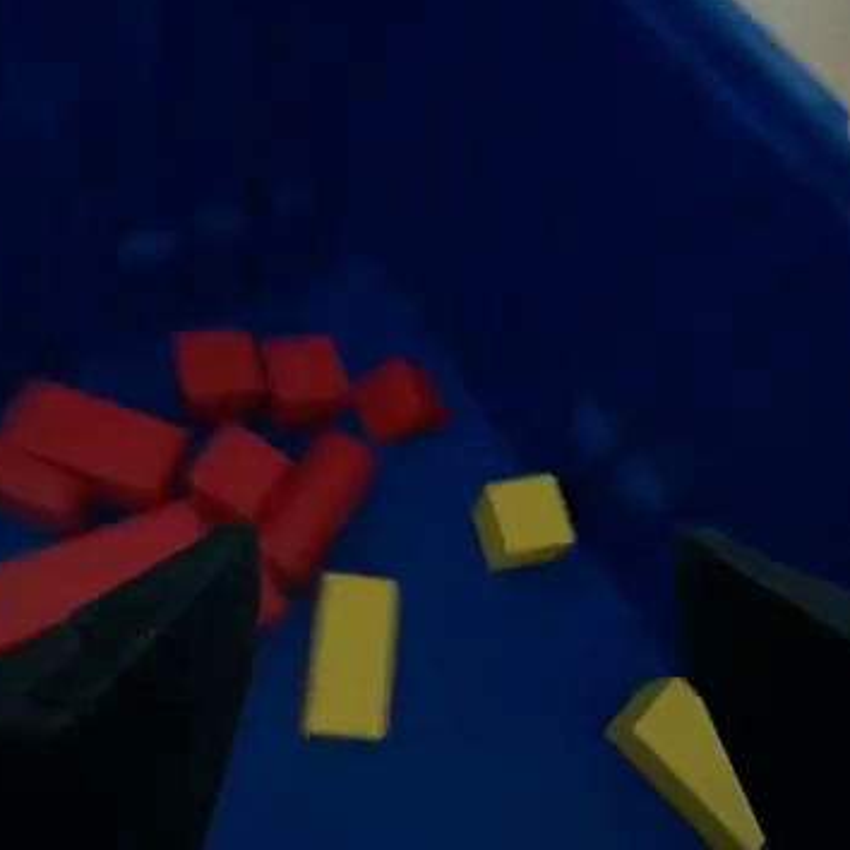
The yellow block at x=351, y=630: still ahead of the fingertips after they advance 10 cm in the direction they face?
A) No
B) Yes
B
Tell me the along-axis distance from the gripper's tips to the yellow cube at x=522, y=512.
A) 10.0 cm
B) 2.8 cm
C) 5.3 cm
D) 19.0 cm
D
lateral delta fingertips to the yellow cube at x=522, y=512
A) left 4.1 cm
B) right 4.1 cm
B
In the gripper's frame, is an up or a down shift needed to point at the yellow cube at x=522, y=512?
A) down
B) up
A
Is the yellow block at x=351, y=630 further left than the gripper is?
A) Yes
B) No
A
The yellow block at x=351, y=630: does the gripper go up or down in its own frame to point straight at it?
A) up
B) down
B
